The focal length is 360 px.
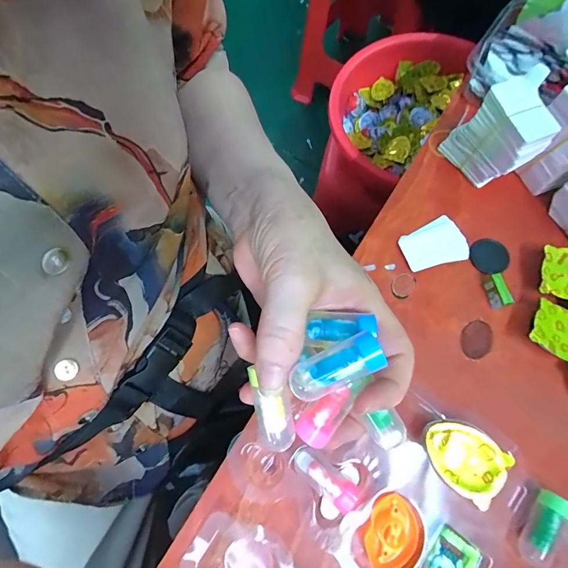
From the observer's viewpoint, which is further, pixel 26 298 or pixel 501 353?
pixel 501 353

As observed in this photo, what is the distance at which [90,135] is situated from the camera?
176mm

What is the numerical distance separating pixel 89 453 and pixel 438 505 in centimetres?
25.8

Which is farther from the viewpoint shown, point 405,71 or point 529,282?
point 405,71

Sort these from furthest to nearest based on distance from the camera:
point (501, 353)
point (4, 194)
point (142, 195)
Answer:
point (501, 353) > point (142, 195) > point (4, 194)

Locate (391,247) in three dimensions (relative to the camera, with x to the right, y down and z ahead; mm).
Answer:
(92, -31, 307)

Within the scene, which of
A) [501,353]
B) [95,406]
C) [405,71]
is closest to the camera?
[95,406]

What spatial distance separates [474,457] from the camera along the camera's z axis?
23.5 centimetres

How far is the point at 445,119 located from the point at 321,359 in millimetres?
301

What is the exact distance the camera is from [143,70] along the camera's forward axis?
0.581 feet

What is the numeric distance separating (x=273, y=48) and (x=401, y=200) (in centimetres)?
154.4

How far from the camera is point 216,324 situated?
33.2 cm

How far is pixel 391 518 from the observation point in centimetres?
23.4

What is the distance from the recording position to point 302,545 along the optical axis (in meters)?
0.240

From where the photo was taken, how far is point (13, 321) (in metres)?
0.160

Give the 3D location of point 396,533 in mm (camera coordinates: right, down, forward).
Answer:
(73, 161, 232)

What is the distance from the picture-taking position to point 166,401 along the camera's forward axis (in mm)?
297

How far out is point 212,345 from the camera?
1.087 ft

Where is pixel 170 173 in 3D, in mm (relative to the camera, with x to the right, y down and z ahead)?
(-64, -62, 201)

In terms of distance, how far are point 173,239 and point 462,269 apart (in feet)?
0.748

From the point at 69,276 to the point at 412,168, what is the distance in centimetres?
29.1

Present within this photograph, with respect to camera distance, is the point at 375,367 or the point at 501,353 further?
the point at 501,353

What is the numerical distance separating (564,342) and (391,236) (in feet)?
0.483
